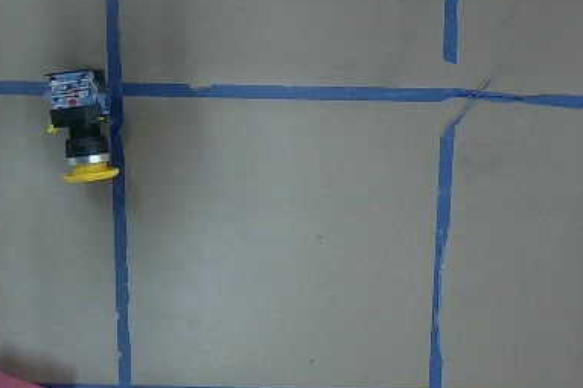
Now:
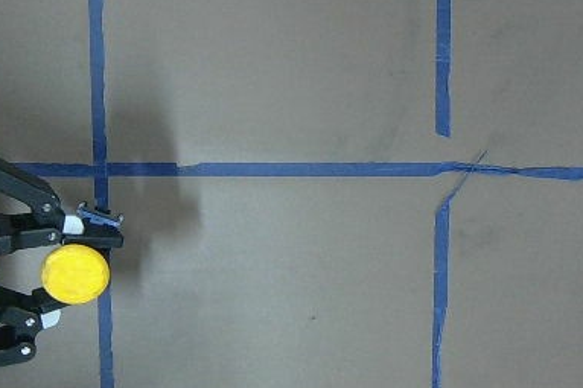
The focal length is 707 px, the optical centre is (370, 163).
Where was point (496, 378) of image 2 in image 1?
[495, 297]
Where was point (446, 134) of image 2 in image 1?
[453, 61]
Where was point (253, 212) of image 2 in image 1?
[264, 134]
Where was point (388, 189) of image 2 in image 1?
[395, 114]
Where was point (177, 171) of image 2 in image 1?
[190, 92]
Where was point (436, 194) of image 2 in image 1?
[441, 119]
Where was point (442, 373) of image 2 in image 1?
[443, 291]
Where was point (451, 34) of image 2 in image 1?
out of view
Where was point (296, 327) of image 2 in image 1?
[304, 246]
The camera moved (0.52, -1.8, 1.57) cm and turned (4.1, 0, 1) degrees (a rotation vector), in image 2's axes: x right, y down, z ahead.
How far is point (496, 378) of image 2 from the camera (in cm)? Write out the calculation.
Same point in image 1: (495, 297)
Lens distortion: small
With the camera's turn undone = (495, 297) rotated by (-4.1, 0, -1) degrees = (500, 348)
Shift in y = 348 - 378 = -30 px
Pixels from centre = 348 - 163 = 185 px
Depth = (focal length * move down - pixels from centre * move ahead) / shift = (707 * (-1.8) - 185 * 1.57) / (-30) = (-1272.6 - 290.45) / (-30) = -1563.05 / (-30) = 52.1 cm
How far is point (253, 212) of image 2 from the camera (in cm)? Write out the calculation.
Same point in image 1: (264, 134)
Lens distortion: small
With the camera's turn undone = (264, 134) rotated by (-4.1, 0, -1) degrees = (264, 186)
Shift in y = 186 - 212 = -26 px
Pixels from centre = 186 - 163 = 23 px
Depth = (focal length * move down - pixels from centre * move ahead) / shift = (707 * (-1.8) - 23 * 1.57) / (-26) = (-1272.6 - 36.11) / (-26) = -1308.71 / (-26) = 50.3 cm
